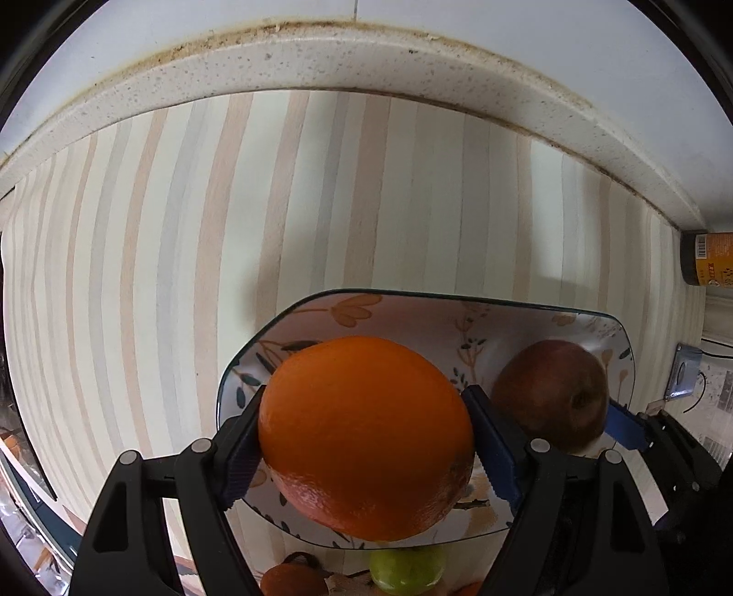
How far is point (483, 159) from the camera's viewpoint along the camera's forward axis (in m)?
0.137

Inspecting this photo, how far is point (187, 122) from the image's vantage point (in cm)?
11.7

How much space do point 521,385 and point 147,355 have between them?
203 millimetres

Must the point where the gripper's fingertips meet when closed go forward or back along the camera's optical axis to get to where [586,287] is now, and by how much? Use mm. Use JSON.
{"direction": "forward", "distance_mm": 22}

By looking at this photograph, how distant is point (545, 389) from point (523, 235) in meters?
0.092

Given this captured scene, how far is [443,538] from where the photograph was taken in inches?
5.31

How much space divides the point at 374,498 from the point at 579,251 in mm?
189

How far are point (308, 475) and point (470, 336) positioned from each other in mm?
99

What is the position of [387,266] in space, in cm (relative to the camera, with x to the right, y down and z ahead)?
(0.9, -2.3, 14.0)

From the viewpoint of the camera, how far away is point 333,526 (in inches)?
2.76

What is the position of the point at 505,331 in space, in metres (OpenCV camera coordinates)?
(0.068, 0.010, 0.128)

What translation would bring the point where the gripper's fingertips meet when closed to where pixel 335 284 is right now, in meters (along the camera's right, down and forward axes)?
(-0.016, -0.048, 0.008)

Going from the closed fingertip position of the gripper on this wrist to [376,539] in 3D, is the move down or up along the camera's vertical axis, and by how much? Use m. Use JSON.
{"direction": "down", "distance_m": 0.041}

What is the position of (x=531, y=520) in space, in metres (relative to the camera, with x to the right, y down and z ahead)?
(0.037, 0.047, 0.042)

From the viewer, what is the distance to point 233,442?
7.2cm

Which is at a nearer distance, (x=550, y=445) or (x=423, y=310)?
(x=550, y=445)

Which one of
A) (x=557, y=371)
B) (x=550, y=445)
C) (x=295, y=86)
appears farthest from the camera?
(x=295, y=86)

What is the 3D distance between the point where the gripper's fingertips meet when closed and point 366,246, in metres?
0.068

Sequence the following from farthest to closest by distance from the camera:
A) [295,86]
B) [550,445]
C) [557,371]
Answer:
[295,86]
[557,371]
[550,445]

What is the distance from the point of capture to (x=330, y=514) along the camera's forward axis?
0.068 meters

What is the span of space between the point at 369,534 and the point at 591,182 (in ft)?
0.816

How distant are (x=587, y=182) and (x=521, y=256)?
0.096 meters

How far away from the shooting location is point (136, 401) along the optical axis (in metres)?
0.134

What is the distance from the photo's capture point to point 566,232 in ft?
0.481

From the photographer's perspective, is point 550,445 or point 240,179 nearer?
point 550,445

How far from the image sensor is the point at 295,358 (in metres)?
0.085

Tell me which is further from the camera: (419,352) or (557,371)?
(419,352)
